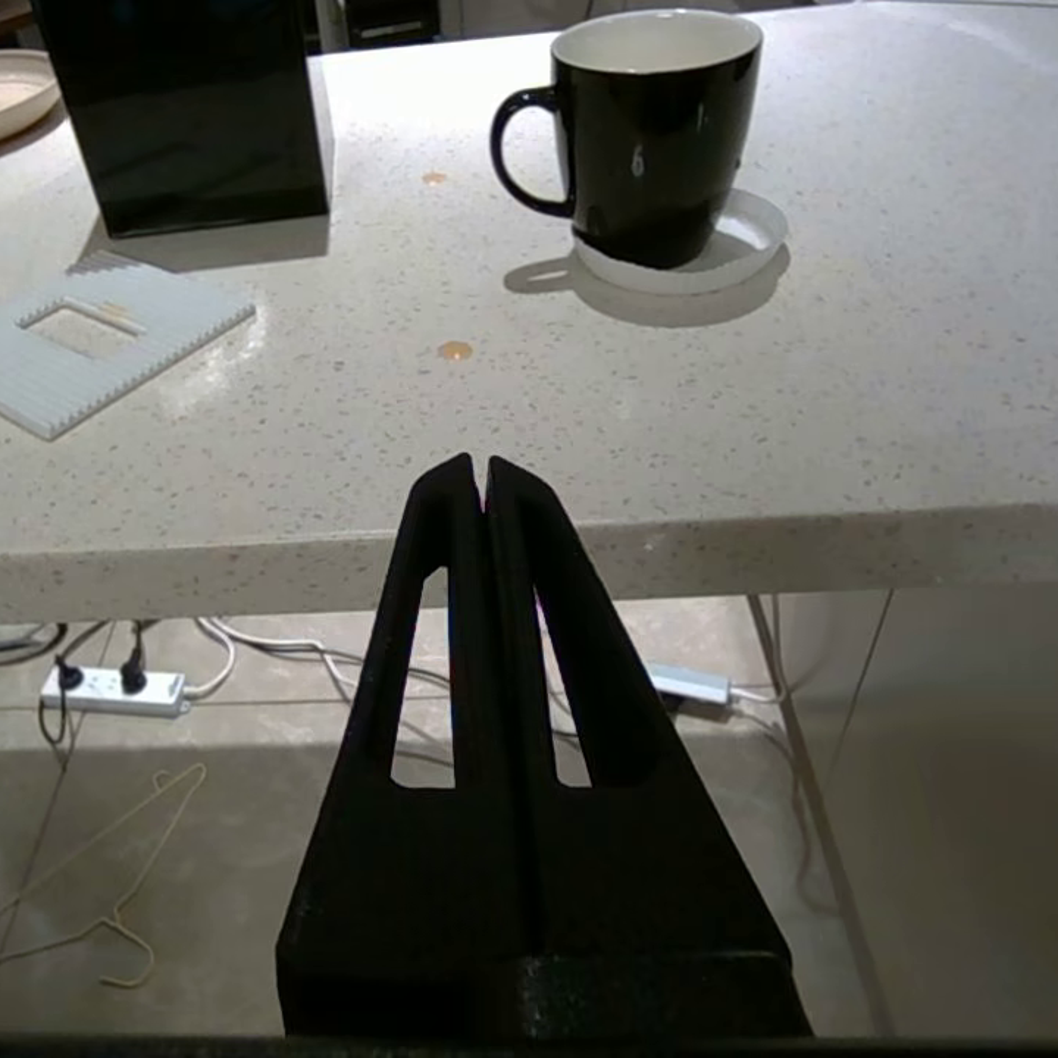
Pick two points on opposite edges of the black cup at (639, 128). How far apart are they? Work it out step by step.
True size: about 10.6 cm
Opposite edges: (510, 96), (739, 153)
Size in pixels = sqrt((739 - 510)^2 + (153 - 96)^2) = 236 px
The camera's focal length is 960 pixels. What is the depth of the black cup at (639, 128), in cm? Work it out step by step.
Depth = focal length * true size / size in pixels = 960 * 10.6 / 236 = 43.1 cm
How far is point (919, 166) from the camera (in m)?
0.493
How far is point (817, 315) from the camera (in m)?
0.412
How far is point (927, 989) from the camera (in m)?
0.859
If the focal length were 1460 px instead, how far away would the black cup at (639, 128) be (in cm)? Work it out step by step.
Depth = focal length * true size / size in pixels = 1460 * 10.6 / 236 = 65.6 cm
